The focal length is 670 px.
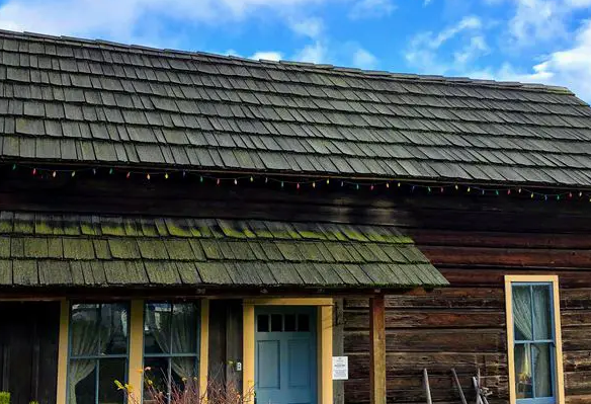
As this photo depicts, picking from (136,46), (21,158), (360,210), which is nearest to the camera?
(21,158)

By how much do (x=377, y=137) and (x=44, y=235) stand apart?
17.6ft

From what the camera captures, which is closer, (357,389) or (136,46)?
(357,389)

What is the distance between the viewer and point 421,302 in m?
9.85

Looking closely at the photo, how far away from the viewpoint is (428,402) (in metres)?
9.21

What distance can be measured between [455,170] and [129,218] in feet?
15.8

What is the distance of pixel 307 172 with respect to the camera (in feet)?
30.4

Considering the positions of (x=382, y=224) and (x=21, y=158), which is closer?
(x=21, y=158)

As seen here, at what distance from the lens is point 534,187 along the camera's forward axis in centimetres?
1019

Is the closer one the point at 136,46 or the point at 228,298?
the point at 228,298

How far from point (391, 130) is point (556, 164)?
8.92 ft

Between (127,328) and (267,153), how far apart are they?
311 cm

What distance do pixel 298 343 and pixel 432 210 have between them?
116 inches

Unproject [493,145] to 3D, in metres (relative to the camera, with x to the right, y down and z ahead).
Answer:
(3.30, -0.93, 11.16)

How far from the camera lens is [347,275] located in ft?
26.6

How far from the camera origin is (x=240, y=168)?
355 inches

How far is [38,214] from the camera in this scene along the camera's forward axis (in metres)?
8.44

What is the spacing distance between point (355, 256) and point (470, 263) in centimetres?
247

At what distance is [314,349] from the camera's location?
909 centimetres

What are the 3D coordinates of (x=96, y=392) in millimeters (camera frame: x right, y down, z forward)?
(-2476, 2370, 8173)

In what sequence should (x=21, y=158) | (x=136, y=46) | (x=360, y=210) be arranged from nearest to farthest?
(x=21, y=158) → (x=360, y=210) → (x=136, y=46)

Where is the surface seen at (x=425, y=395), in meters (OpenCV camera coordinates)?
(1.90, 2.83, 9.53)

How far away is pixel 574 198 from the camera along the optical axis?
1075 cm
